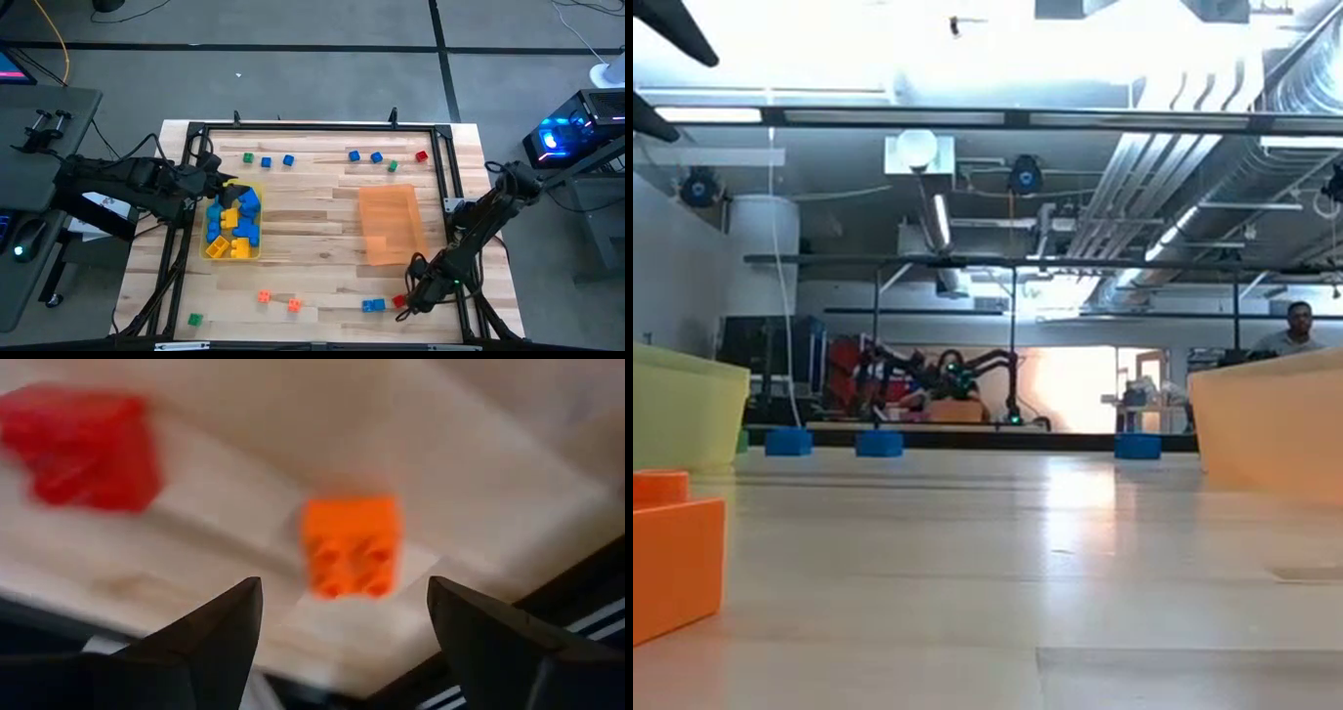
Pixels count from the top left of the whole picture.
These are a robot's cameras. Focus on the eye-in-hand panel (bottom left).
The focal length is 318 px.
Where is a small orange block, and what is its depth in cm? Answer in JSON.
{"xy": [350, 544], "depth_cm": 11.0}
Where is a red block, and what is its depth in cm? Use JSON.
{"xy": [83, 449], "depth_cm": 8.8}
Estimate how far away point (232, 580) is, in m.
0.152
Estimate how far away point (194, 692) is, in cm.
6.1
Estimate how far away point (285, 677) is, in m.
0.209
